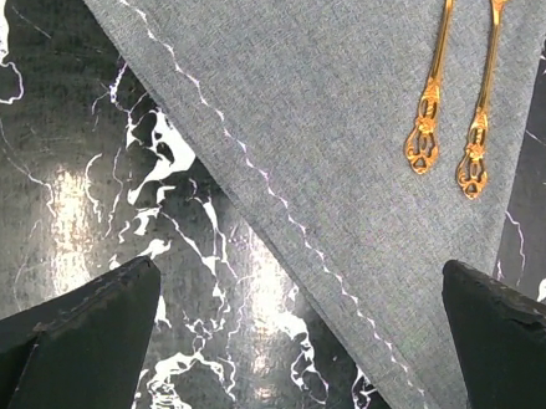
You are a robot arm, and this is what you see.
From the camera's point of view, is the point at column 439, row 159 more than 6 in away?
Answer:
Yes
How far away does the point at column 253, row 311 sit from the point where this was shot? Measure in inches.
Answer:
12.7 in
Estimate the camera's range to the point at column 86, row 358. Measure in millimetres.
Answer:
101 mm
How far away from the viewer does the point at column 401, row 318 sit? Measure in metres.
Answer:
0.345 m
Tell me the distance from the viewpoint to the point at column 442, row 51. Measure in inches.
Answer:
12.8 in
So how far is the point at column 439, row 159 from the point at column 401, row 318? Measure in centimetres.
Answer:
11.8 cm
